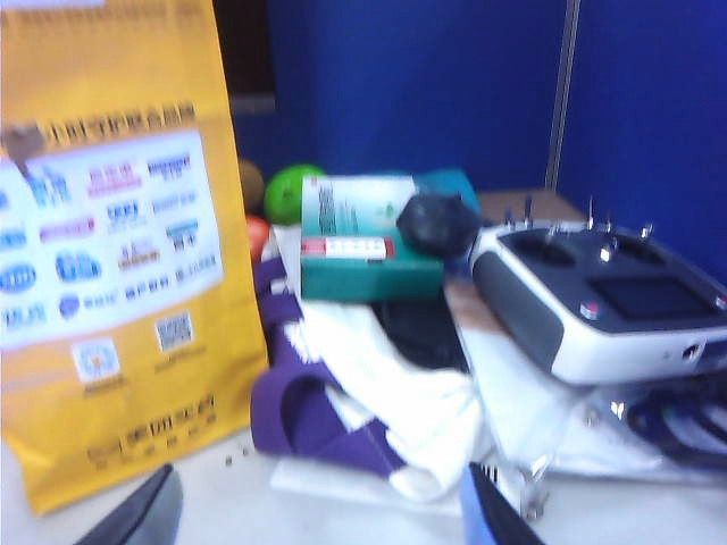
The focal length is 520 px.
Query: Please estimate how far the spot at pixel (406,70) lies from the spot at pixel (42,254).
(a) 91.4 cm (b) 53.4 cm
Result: b
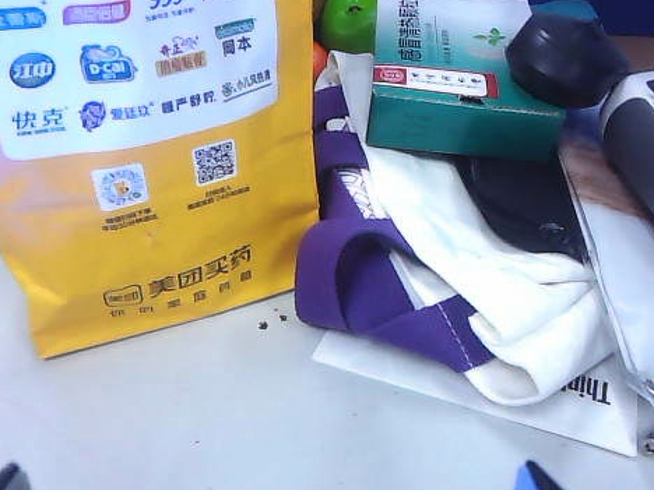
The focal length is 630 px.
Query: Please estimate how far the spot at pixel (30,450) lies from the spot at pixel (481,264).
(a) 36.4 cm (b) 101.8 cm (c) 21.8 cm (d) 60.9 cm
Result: c
